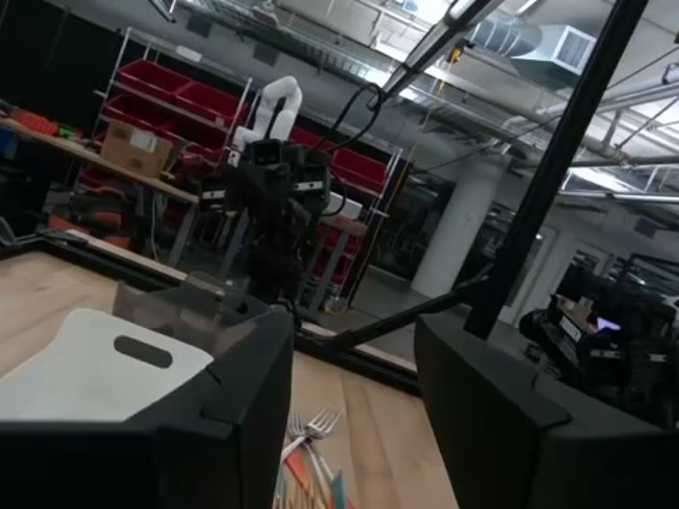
farther from viewpoint the point at column 279, row 392 vs the point at column 142, row 116: the point at column 142, row 116
greater camera distance (the point at column 157, row 151, the point at column 184, row 101): the point at column 184, row 101
point-to-point distance the point at column 152, row 113–the point at column 596, row 187: 395cm
the point at column 152, row 113 z-depth: 304cm
the point at column 596, row 187 depth from viewpoint: 441cm
viewer distance to the point at column 514, row 163: 457cm
the point at column 184, row 101 ↔ the point at column 157, row 151 distance: 89cm
